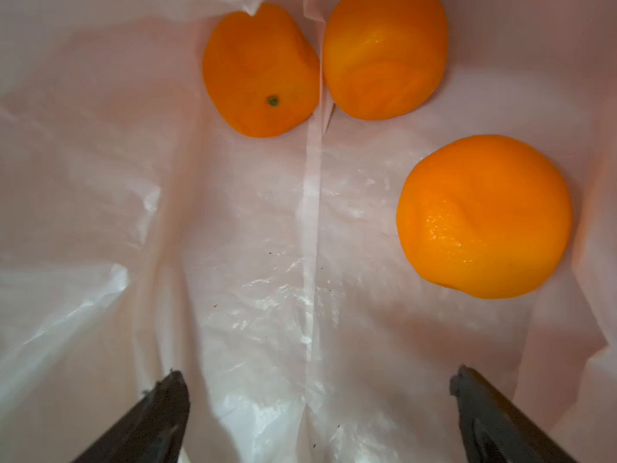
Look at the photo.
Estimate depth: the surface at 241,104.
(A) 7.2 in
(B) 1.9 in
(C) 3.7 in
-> A
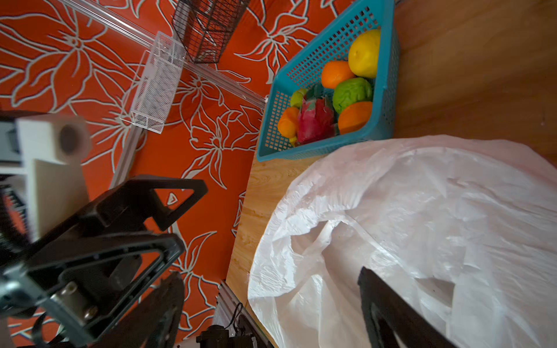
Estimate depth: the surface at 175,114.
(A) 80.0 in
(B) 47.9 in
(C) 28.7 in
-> C
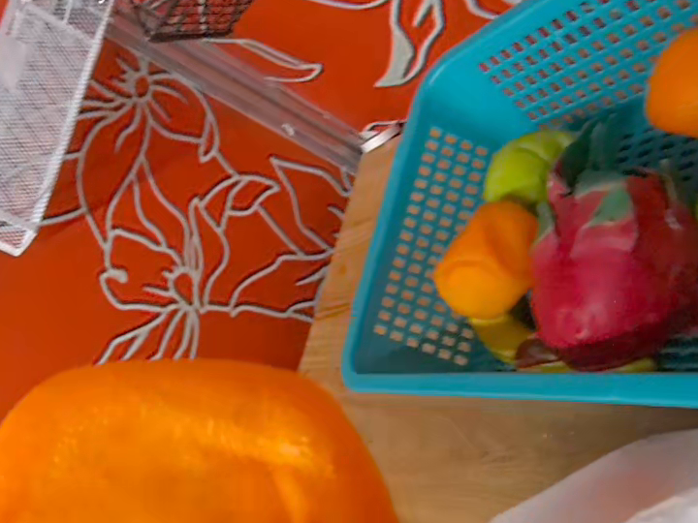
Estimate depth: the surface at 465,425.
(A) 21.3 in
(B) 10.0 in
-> A
